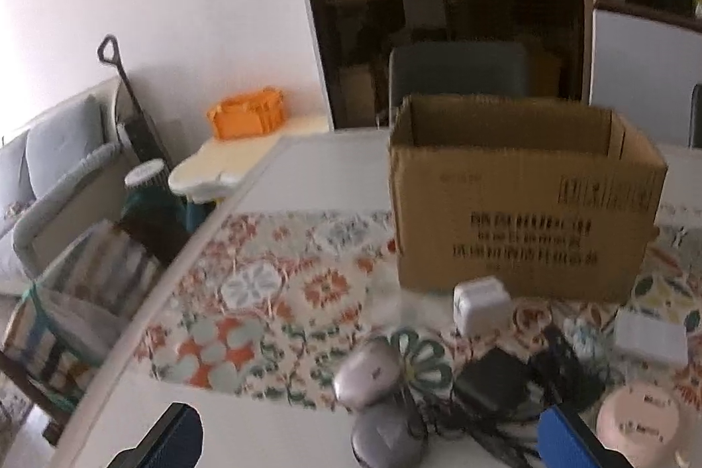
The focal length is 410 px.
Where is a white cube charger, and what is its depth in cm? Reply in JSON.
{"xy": [481, 305], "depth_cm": 32.1}
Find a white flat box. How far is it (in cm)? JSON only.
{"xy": [650, 338], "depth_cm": 29.5}
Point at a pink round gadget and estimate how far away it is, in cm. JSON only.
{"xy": [640, 421], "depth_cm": 22.8}
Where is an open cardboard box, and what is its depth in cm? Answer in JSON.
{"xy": [527, 212], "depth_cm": 30.1}
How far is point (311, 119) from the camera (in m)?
1.58
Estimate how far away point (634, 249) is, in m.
0.29
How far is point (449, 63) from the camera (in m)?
0.90
